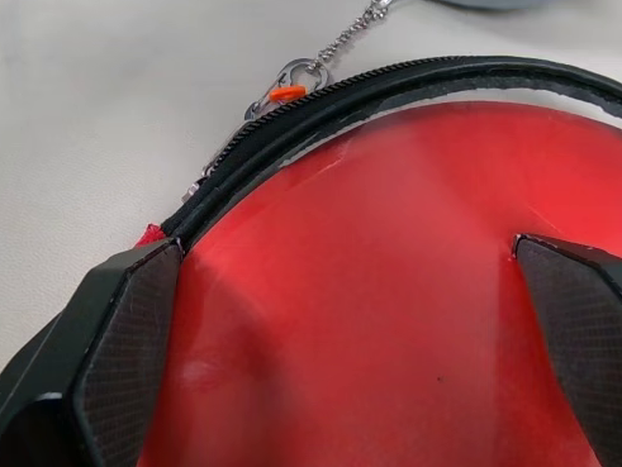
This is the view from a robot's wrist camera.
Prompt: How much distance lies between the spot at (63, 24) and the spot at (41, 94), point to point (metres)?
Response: 0.025 metres

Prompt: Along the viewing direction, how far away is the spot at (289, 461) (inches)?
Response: 3.6 inches

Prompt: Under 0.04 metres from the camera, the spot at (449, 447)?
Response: nope

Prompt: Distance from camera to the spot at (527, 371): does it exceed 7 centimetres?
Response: yep

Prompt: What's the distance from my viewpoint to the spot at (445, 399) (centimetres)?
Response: 9.2 centimetres

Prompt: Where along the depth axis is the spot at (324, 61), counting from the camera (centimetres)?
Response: 14.3 centimetres

